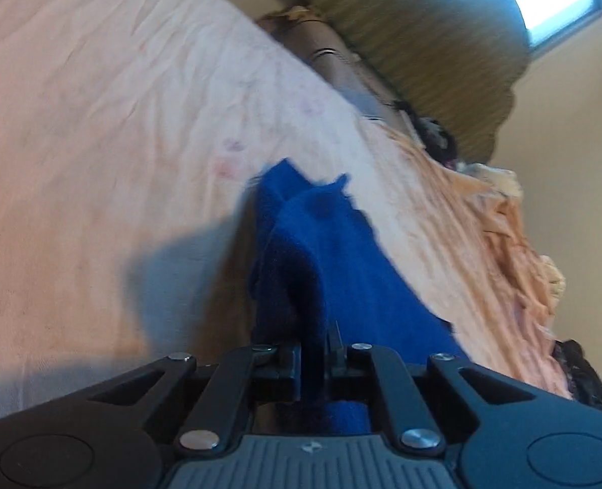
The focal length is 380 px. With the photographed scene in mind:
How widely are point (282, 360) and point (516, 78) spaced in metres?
2.17

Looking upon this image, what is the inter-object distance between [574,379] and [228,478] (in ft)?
4.58

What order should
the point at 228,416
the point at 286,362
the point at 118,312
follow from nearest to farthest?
the point at 228,416 < the point at 286,362 < the point at 118,312

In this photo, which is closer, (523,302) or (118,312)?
(118,312)

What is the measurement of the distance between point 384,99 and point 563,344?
1118 mm

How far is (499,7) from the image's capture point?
1.28m

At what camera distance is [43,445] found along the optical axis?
49 mm

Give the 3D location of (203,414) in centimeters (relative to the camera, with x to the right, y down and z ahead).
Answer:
(-1.9, 3.3, 6.7)

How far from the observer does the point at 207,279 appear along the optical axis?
187mm

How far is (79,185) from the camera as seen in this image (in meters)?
0.15

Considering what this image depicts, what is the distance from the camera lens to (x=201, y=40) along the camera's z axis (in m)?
0.32

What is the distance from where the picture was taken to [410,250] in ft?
1.56

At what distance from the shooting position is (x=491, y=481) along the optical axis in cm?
4.5

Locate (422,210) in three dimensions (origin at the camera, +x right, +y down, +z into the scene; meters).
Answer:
(0.210, -0.059, 0.629)

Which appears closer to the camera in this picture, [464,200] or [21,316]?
[21,316]

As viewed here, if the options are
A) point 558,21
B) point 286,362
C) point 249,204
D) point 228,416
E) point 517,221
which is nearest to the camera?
point 228,416

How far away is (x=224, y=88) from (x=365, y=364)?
28.0 centimetres

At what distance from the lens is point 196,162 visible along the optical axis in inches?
8.96

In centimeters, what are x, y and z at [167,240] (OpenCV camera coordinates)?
(-6.6, -0.2, 17.9)

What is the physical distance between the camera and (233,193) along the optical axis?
0.24 metres

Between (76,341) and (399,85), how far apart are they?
1.76m

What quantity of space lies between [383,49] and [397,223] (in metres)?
1.24
